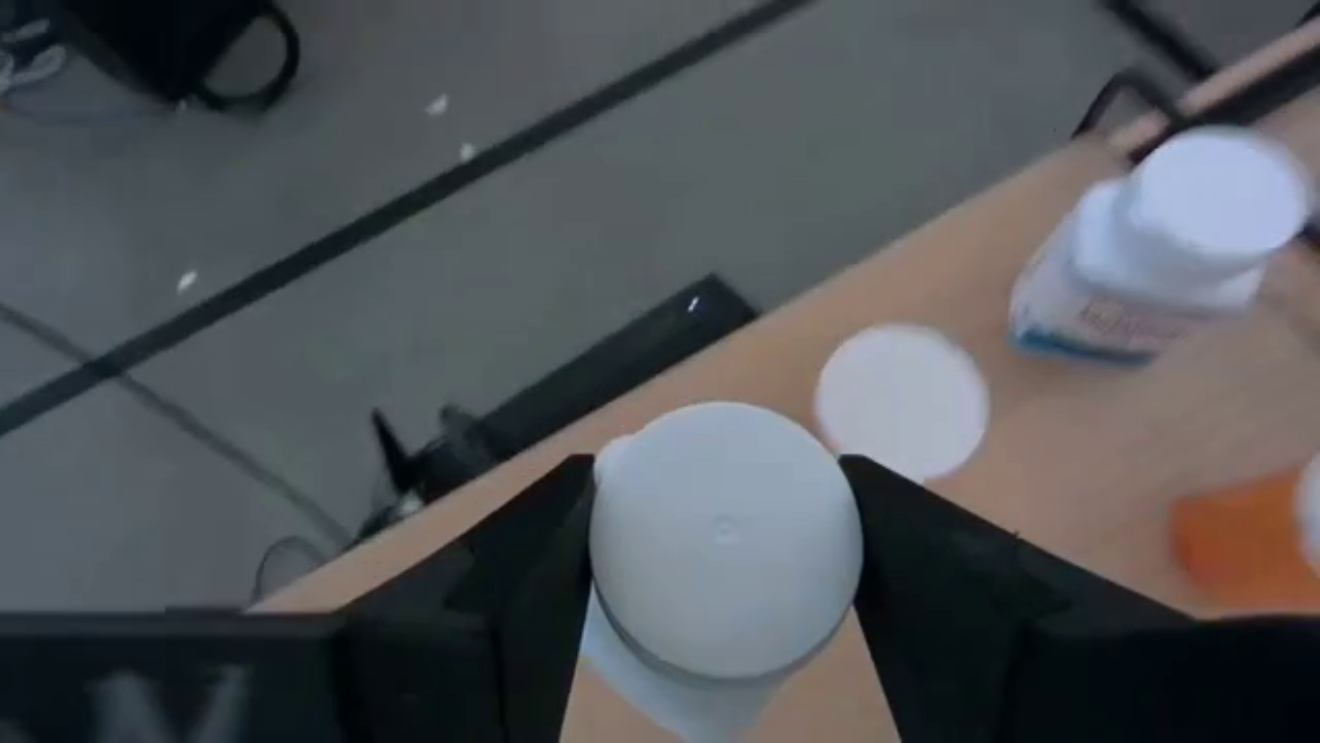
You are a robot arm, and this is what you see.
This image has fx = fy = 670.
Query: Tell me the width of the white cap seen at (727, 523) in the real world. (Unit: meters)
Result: About 0.037 meters.
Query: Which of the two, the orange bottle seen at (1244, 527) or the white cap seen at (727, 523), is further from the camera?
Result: My answer is the orange bottle.
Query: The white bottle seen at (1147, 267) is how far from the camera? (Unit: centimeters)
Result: That's 18.2 centimeters.
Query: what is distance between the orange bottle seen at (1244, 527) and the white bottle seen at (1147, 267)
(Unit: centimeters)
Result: Best guess: 9.2 centimeters.
